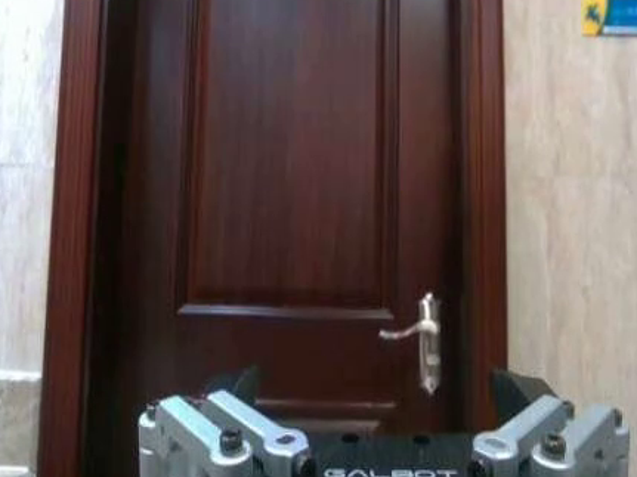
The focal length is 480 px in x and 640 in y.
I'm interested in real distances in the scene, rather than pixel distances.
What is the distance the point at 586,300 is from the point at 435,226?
0.286 metres

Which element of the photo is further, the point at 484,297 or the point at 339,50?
the point at 339,50

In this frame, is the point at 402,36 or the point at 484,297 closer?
the point at 484,297

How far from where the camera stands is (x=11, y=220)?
0.894 m

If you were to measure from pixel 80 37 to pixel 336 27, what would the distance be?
1.564 feet

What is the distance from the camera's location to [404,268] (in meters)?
0.941

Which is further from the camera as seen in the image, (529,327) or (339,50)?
(339,50)

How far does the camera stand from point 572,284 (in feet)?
2.697

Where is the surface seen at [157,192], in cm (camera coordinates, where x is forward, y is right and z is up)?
(98.0, -32.0, 6.9)

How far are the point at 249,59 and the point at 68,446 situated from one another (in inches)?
24.45

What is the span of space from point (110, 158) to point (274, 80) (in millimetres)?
332

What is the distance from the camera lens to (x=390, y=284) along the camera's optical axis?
3.089ft

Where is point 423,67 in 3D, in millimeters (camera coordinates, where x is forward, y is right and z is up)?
(962, 213, 262)

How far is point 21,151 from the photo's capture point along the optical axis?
90.4 cm

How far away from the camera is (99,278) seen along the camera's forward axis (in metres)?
0.900

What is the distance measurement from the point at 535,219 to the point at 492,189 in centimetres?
8.9

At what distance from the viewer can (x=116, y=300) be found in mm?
954

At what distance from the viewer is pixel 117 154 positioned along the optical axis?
948 mm

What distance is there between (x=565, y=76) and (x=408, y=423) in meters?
0.566

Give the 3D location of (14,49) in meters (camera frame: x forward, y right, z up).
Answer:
(0.919, -0.563, 0.263)

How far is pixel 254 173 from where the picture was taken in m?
0.974
